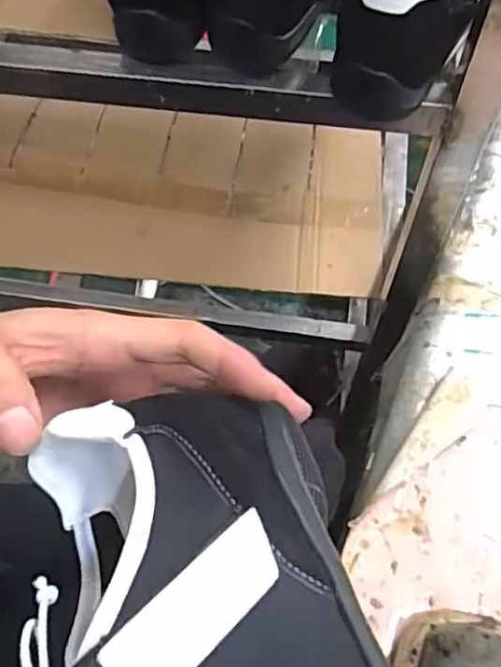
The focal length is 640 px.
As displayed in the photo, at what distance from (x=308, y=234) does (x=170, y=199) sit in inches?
7.55

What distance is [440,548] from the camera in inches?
17.07

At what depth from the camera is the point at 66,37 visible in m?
0.435

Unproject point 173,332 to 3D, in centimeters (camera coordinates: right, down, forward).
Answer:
(-3.3, -0.1, 27.6)

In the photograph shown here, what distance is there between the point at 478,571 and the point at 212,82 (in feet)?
1.182

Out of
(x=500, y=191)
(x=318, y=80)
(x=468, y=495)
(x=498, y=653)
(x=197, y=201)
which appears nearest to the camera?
(x=498, y=653)

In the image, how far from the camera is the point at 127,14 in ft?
1.301

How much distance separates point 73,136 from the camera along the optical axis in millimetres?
877

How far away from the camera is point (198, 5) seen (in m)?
0.377

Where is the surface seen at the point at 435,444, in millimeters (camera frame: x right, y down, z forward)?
(125, 74, 448)

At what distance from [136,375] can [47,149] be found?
68.4 cm

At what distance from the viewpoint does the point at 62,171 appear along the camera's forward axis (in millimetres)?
863

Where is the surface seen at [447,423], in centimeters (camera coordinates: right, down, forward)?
(13.6, 6.1, 45.7)

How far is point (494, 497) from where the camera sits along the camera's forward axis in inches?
17.59

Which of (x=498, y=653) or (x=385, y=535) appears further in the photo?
(x=385, y=535)

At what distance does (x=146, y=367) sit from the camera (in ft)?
0.945

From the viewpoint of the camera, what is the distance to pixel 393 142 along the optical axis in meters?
0.856

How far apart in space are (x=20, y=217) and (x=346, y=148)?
17.76 inches

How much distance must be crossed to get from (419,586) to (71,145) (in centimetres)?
71.3

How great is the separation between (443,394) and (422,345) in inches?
2.09

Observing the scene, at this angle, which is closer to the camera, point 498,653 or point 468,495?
point 498,653

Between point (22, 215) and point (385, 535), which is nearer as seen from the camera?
point (385, 535)

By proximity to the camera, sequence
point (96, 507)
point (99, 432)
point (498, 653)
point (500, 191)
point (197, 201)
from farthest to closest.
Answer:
point (197, 201), point (500, 191), point (498, 653), point (96, 507), point (99, 432)
